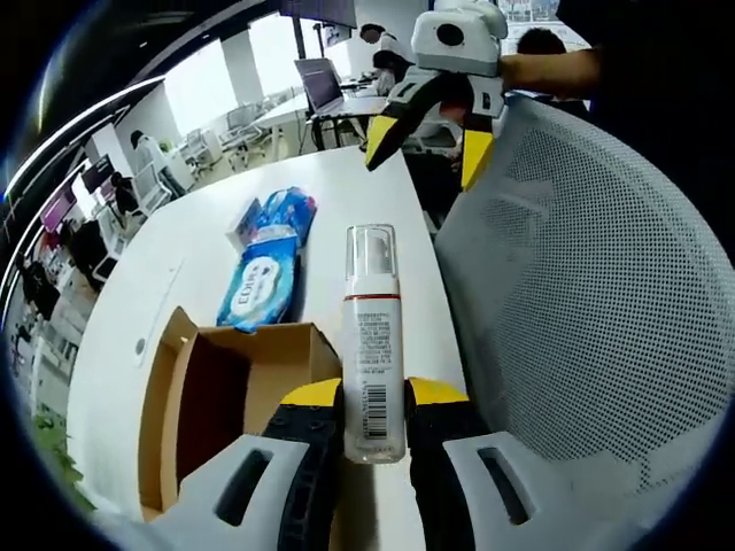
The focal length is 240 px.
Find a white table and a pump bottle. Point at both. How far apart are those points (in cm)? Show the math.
White table: at (171, 270), depth ~ 44.6 cm
Pump bottle: at (372, 346), depth ~ 10.2 cm
Difference across the image ~ 50.7 cm
Depth difference = 44.6 - 10.2 = 34.4 cm
Total distance = sqrt(difference across the image**2 + depth difference**2) = sqrt(50.7**2 + 34.4**2) = 61.3 cm
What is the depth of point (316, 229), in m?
0.450
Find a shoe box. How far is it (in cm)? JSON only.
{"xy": [219, 402], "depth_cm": 21.5}
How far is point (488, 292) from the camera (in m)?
0.268
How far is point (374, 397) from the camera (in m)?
0.092
